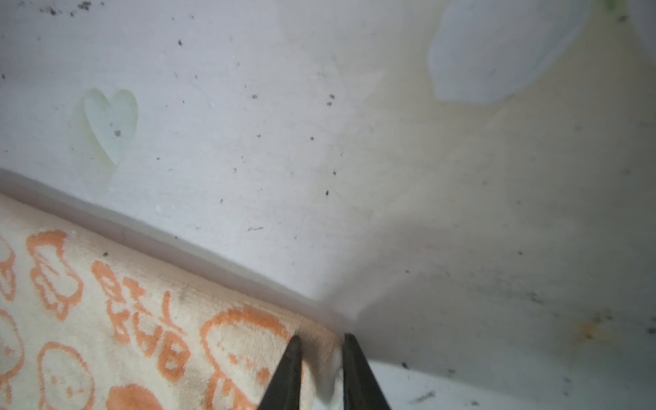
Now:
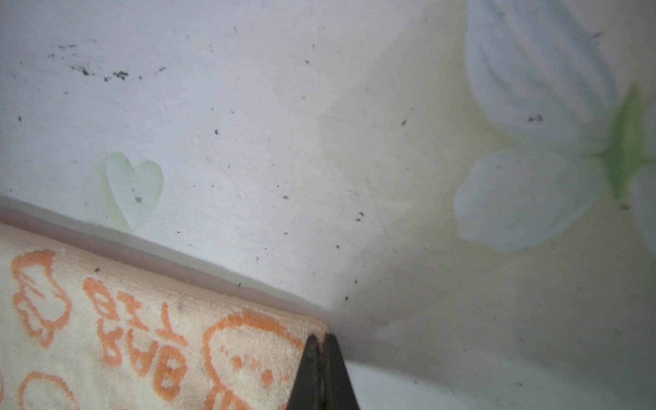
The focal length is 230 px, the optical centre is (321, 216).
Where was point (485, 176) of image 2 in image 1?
[459, 20]
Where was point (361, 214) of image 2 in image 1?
[331, 97]
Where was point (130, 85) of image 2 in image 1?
[94, 14]
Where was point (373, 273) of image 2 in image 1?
[351, 160]
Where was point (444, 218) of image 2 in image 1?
[418, 81]
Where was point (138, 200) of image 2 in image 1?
[118, 134]
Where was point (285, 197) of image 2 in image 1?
[254, 96]
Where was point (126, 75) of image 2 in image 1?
[89, 4]
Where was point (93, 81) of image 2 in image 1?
[61, 19]
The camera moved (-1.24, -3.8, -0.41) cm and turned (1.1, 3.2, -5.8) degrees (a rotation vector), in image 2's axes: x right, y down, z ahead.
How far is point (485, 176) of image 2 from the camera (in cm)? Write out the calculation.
Same point in image 1: (459, 20)
Lens distortion: small, but non-square pixels can throw off triangulation
Depth by eye ≈ 7.9 cm
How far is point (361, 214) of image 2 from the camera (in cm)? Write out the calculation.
Same point in image 1: (331, 97)
Lens distortion: small, but non-square pixels can throw off triangulation
Depth by eye ≈ 8.9 cm
